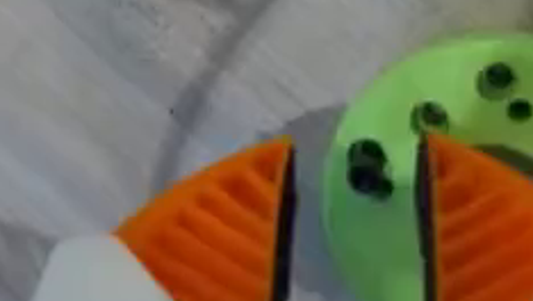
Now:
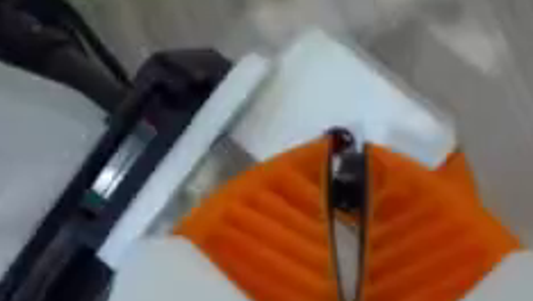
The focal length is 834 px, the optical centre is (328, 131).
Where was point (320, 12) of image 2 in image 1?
out of view
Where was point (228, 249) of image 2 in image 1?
on the gripper
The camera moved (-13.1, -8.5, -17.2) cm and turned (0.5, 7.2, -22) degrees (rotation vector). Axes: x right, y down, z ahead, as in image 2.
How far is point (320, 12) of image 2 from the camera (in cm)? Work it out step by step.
Match in image 1: out of view, so can't triangulate
Estimated depth ≈ 40.3 cm
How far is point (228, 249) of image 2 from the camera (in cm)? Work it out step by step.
Match in image 1: it moves with the camera, so can't triangulate
Estimated depth ≈ 16.9 cm
